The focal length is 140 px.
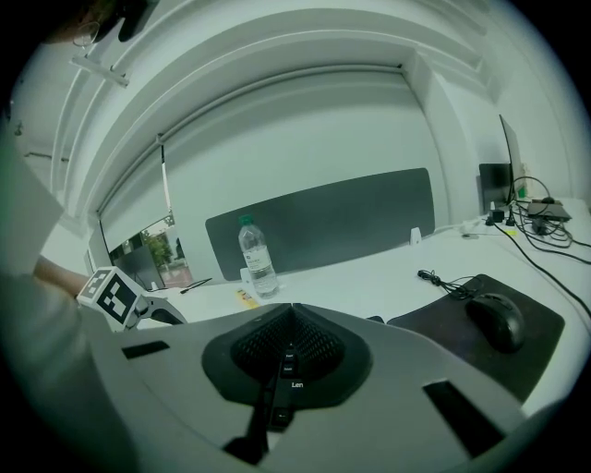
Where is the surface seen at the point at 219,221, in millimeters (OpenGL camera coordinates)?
(-250, 45, -424)

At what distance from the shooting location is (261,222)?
1.370 feet

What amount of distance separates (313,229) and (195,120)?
3.328 feet

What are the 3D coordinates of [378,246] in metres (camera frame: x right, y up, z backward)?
(0.266, -0.036, -0.412)

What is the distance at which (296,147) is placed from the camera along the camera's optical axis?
616mm

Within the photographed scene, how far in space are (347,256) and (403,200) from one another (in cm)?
25.7

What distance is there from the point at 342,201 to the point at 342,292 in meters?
0.249

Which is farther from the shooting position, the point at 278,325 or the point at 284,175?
the point at 284,175

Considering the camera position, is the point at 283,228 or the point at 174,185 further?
the point at 174,185

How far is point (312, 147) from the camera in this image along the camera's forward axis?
0.610 m

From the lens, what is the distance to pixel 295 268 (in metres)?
0.444

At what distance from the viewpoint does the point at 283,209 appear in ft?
1.335

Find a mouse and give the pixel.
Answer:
[495,318]

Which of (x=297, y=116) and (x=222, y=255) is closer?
(x=222, y=255)

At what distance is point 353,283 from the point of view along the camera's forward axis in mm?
311

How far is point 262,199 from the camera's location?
67.0 centimetres

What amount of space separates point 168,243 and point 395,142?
156.2cm

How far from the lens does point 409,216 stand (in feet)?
1.257
